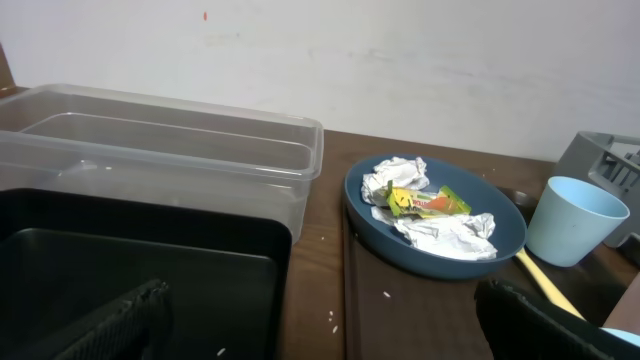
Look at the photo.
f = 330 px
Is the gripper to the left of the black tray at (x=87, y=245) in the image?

Nope

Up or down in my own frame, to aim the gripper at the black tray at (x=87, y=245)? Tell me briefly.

It's down in the gripper's frame.

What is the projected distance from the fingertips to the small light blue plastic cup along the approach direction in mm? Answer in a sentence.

The small light blue plastic cup lies ahead of the gripper tips, along the gripper axis, by 209mm.

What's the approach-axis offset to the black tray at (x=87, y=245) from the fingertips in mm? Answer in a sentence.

In the gripper's forward direction, the gap from the tips to the black tray at (x=87, y=245) measures 175mm.

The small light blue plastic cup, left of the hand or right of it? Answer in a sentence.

Relative to the gripper, the small light blue plastic cup is on the right.

